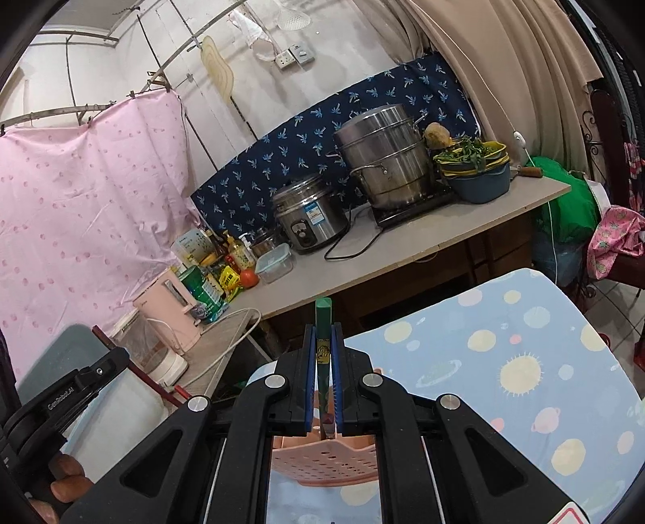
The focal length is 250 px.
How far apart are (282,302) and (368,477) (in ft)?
1.814

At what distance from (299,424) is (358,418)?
17 mm

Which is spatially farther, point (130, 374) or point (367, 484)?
point (130, 374)

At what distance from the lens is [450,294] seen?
779 mm

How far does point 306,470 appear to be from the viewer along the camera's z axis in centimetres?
21.9

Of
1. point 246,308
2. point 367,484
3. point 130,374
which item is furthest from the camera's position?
point 246,308

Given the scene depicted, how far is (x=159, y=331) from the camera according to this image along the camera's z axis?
2.077ft

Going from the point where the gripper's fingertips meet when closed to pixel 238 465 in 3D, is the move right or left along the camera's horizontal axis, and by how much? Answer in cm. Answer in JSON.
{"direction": "left", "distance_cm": 2.0}

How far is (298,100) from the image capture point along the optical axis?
100.3cm

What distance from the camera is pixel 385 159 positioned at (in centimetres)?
67.4

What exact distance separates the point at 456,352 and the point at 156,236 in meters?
1.171

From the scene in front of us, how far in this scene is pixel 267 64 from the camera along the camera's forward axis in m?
0.909

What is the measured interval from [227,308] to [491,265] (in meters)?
0.961

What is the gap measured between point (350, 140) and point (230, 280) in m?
0.733

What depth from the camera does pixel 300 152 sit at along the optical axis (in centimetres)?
102.9

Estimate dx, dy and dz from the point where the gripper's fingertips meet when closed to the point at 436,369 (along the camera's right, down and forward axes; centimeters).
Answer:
(16.8, 11.1, 19.9)

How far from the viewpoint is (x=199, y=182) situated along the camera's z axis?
4.041 feet

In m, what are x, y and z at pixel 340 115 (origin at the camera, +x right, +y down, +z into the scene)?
(0.070, -0.668, 0.927)

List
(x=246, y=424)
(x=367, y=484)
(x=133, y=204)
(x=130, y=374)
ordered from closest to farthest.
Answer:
(x=246, y=424)
(x=367, y=484)
(x=130, y=374)
(x=133, y=204)

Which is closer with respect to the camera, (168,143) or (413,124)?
(413,124)

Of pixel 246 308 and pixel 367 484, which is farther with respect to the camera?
pixel 246 308

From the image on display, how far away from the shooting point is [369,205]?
113.2 centimetres

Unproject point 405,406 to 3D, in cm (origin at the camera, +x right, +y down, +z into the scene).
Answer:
(2.4, 3.9, 6.2)

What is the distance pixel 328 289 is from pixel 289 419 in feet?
1.938

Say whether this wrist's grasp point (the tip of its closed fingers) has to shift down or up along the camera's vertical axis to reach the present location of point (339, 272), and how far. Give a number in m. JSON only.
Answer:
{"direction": "up", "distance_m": 0.032}

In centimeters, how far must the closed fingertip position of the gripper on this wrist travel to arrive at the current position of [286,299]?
61.6

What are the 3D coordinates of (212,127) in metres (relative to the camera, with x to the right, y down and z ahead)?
(-0.601, -0.770, 1.084)
